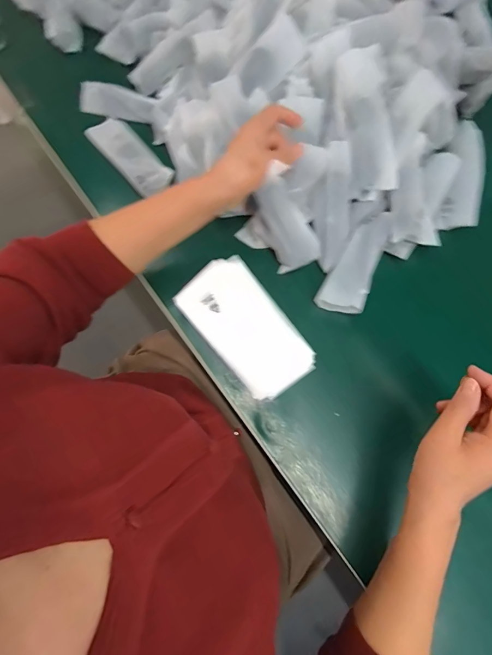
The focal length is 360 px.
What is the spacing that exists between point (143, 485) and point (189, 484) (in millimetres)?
37

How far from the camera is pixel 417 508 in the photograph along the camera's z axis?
312 millimetres

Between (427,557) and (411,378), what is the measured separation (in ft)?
0.739

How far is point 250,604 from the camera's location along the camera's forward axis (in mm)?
248

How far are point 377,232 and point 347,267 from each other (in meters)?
0.063

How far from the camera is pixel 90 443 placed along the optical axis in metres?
0.245

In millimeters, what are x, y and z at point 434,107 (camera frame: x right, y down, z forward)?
(242, -282, 456)

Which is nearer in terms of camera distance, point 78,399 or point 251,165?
point 78,399

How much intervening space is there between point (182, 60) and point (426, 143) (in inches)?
14.36

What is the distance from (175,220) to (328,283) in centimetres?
19.9

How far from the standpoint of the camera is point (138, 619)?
19.2 centimetres

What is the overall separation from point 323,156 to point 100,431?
15.39 inches

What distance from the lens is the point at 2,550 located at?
0.175m

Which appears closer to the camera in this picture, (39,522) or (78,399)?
(39,522)

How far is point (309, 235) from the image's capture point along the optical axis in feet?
1.501

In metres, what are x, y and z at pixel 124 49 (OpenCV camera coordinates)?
(-0.190, -0.435, 0.556)

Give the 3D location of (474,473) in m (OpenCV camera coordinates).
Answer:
(0.184, 0.118, 0.287)

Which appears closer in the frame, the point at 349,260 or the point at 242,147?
the point at 242,147

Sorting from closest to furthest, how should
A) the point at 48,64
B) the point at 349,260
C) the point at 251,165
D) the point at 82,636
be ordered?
the point at 82,636 < the point at 251,165 < the point at 349,260 < the point at 48,64

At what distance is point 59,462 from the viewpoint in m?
0.220

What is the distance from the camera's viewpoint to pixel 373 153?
17.29 inches

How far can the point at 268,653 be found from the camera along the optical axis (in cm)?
24.5

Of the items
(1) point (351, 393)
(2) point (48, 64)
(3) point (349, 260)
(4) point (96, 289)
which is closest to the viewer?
(4) point (96, 289)
